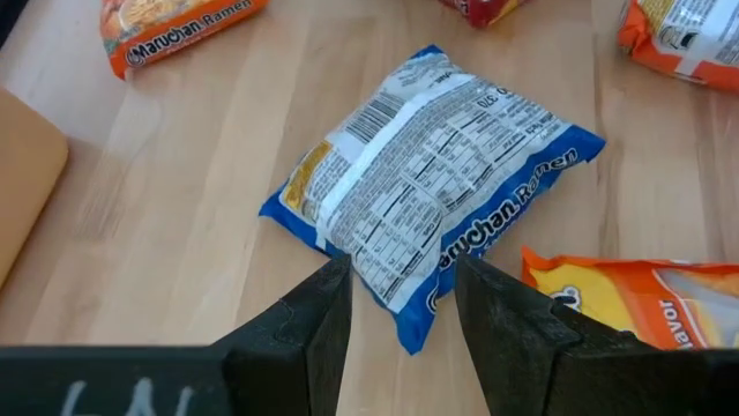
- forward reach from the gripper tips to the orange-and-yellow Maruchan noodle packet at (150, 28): 19.8 centimetres
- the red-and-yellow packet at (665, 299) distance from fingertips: 11.5 centimetres
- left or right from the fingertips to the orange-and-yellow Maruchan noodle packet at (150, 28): left
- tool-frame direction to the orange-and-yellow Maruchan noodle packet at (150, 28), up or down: up
